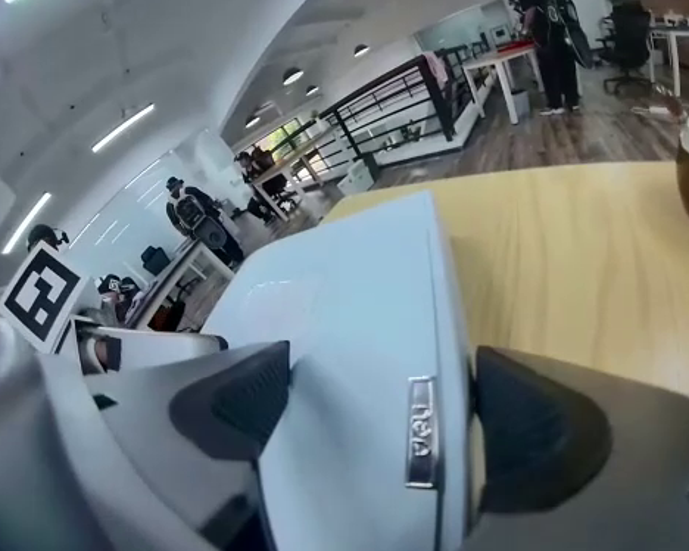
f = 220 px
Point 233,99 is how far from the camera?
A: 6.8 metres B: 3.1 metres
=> B
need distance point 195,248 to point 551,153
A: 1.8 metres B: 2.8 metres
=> B
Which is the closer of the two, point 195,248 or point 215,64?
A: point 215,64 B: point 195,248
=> B
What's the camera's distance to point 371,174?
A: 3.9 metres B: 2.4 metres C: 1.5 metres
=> B
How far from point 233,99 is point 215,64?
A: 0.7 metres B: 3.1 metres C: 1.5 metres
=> A
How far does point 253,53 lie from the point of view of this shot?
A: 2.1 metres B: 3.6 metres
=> A
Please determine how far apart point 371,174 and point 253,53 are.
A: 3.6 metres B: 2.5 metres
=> B
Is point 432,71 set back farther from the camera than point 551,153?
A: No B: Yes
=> B
